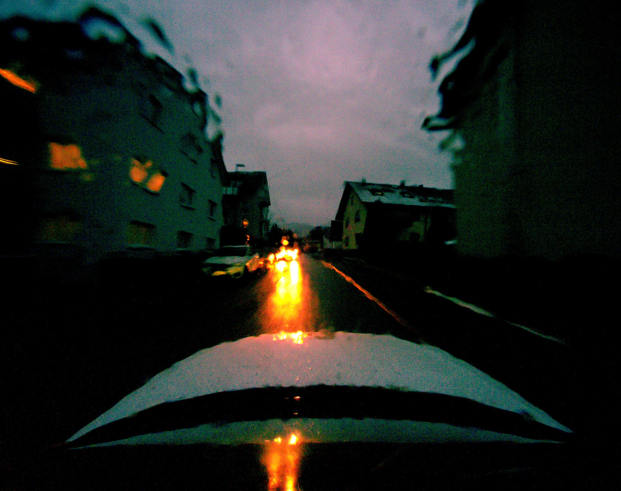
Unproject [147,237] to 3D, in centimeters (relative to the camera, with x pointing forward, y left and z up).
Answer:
(1042, 750, 28)

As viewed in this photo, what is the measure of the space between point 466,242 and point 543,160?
3.26 metres

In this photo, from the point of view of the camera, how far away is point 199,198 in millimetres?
14605

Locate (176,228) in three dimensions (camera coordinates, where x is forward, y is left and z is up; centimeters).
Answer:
(1215, 721, 81)

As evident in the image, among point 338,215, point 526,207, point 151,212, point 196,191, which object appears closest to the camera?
point 526,207

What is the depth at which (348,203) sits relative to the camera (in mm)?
34475

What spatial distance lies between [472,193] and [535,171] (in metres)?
2.25

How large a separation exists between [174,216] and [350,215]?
24900mm

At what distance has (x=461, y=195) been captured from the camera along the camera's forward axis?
26.9 feet

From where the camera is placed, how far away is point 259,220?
38651mm

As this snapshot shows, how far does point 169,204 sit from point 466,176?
12.9 metres

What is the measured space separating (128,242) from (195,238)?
208 inches

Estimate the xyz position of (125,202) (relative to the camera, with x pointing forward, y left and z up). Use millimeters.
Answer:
(8724, 7108, 1534)

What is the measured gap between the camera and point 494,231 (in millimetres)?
6600

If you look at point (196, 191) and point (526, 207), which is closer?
point (526, 207)

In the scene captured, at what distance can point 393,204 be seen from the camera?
1118 inches

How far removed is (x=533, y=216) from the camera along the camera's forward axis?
5.38 m

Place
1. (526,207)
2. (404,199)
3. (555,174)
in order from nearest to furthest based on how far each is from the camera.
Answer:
1. (555,174)
2. (526,207)
3. (404,199)

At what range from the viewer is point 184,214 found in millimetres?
12836

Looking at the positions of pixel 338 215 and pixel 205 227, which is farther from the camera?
pixel 338 215

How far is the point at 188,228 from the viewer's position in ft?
43.7

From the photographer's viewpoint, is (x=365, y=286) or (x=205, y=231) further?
(x=205, y=231)

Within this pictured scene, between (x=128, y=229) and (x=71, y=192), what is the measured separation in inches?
76.2
